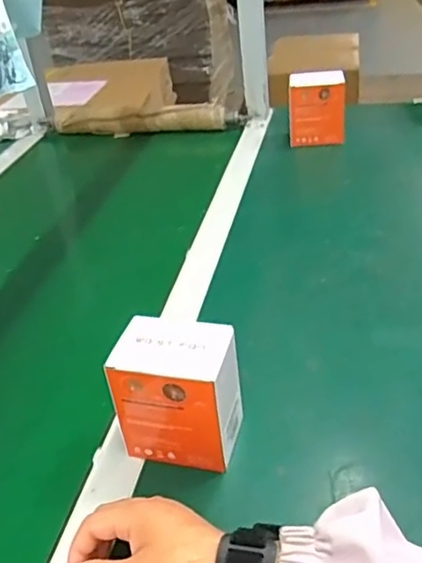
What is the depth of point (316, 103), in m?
0.97
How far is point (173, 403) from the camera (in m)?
0.45
